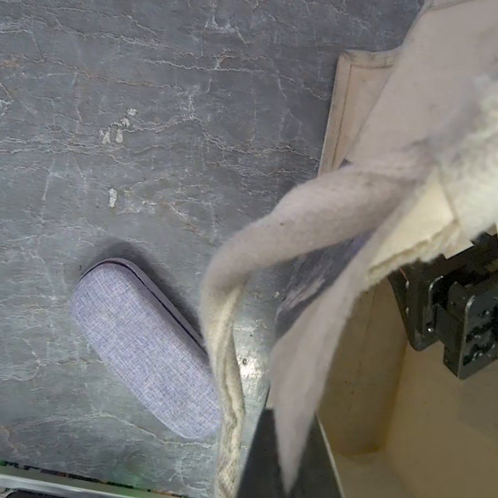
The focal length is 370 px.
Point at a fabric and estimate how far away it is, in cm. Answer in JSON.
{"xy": [136, 329], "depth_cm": 28.9}
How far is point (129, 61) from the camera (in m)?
0.30
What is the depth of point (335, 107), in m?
0.33
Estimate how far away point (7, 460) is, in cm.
31.9
